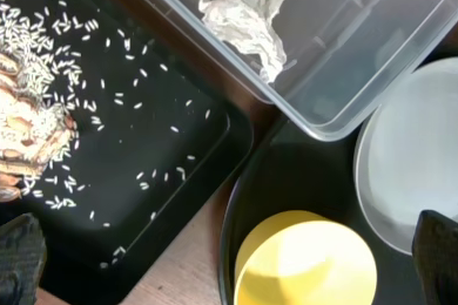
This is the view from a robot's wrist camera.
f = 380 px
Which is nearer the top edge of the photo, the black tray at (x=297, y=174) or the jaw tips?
the black tray at (x=297, y=174)
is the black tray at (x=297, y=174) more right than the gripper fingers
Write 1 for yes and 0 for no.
1
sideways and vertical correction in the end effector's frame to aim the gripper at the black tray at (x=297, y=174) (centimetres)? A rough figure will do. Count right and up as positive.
6, -13
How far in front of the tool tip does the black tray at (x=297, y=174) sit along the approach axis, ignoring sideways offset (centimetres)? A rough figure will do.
20
